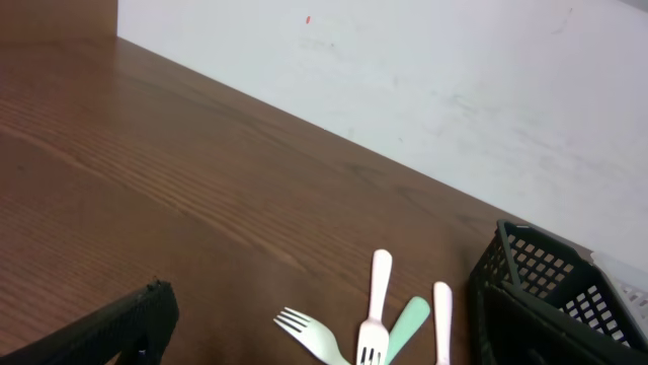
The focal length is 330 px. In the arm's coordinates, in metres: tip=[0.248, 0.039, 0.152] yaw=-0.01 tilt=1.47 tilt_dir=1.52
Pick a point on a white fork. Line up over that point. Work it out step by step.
White fork: at (375, 335)
Spot straight below the gripper: below the picture
Gap right in the picture ~ 0.114 m
Gap up in the picture ~ 0.117 m
Picture right, in the arm's axes = (cos(yaw), sin(yaw)) = (cos(-0.01), sin(-0.01)) = (1.000, -0.010)
Picture up, in the arm's axes = (-sin(yaw), cos(yaw)) = (0.010, 1.000)
Move = gap right * picture right + gap up * picture up = 0.114 * (1.000, -0.010) + 0.117 * (0.010, 1.000) = (0.115, 0.116) m
New position = tip + move = (0.248, 0.039) + (0.115, 0.116) = (0.363, 0.155) m
Length of the move = sqrt(0.115**2 + 0.116**2) = 0.163 m
Lined up to begin with (within 0.02 m)? 0.163 >= 0.02, so no
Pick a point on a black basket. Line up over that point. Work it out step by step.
Black basket: at (528, 260)
Spot straight below the gripper: below the picture
Gap right in the picture ~ 0.290 m
Gap up in the picture ~ 0.210 m
Picture right, in the arm's axes = (cos(yaw), sin(yaw)) = (cos(-0.01), sin(-0.01)) = (1.000, -0.010)
Picture up, in the arm's axes = (-sin(yaw), cos(yaw)) = (0.010, 1.000)
Move = gap right * picture right + gap up * picture up = 0.290 * (1.000, -0.010) + 0.210 * (0.010, 1.000) = (0.292, 0.207) m
New position = tip + move = (0.248, 0.039) + (0.292, 0.207) = (0.540, 0.246) m
Length of the move = sqrt(0.292**2 + 0.207**2) = 0.358 m
Lined up to begin with (within 0.02 m)? 0.358 >= 0.02, so no
